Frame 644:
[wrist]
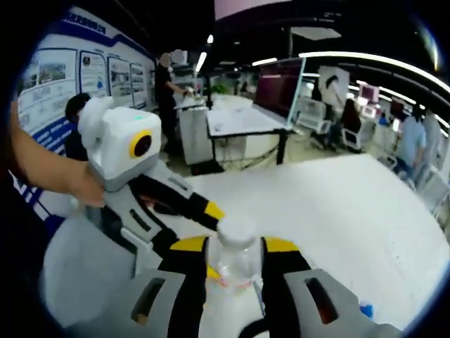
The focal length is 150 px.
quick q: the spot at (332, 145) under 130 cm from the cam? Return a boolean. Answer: false
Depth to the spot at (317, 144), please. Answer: approximately 254 cm
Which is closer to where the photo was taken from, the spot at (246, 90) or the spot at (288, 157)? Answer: the spot at (288, 157)
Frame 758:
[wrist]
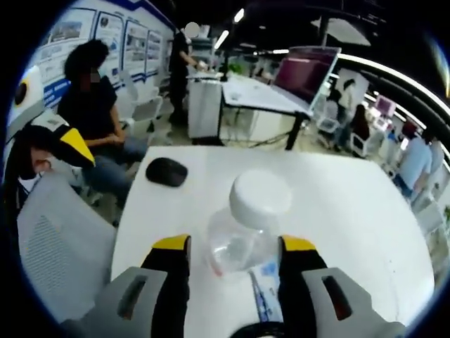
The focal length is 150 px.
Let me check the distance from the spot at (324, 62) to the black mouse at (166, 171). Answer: approximately 52 cm
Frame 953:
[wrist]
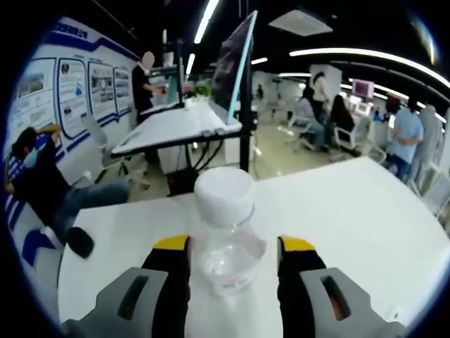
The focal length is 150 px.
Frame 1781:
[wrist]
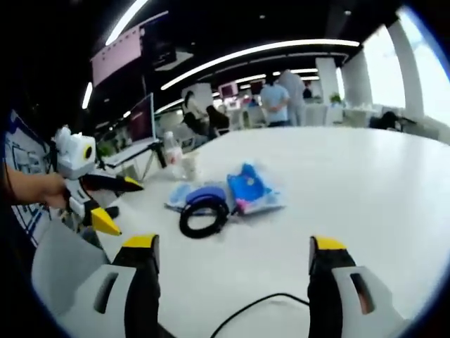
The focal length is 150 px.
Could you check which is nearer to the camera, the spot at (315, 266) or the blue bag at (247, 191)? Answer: the spot at (315, 266)
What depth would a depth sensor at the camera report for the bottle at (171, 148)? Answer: approximately 49 cm
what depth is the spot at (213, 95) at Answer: approximately 535 cm
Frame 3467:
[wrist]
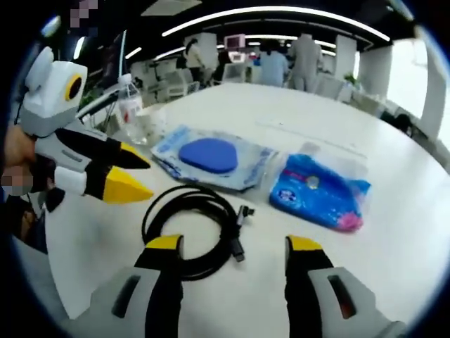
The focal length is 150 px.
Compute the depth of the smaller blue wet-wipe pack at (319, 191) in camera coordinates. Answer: approximately 17 cm
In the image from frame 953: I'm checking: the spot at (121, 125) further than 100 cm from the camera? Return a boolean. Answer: true
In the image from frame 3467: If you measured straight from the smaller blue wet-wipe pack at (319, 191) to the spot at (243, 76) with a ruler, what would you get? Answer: approximately 298 cm
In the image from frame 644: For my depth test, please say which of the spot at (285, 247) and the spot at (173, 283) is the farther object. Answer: the spot at (285, 247)
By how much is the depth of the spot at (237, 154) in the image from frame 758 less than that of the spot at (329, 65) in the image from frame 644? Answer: 288 cm
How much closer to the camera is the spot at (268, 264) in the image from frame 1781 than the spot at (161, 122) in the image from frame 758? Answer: 188 cm
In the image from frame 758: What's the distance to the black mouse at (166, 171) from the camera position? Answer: approximately 29 cm
